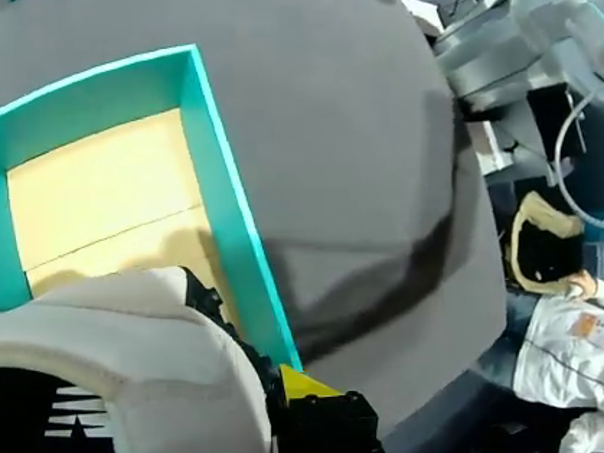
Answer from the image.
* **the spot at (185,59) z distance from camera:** 10.7 inches
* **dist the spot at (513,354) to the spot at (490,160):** 28.6 inches
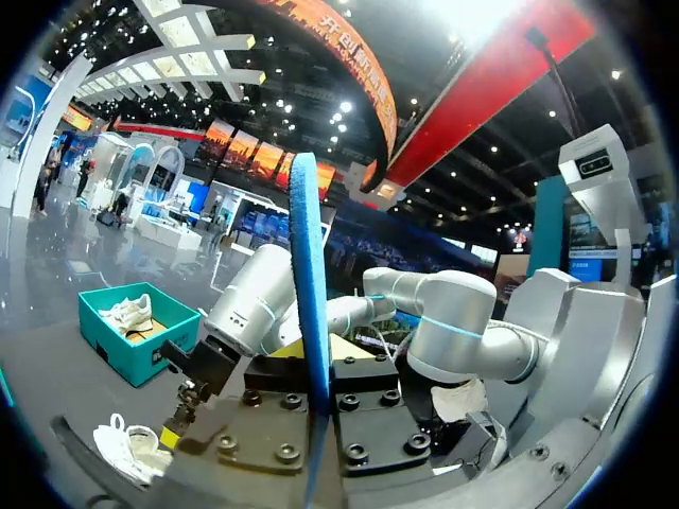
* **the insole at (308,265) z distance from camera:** 2.7 inches
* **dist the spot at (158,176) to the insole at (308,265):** 260.5 inches
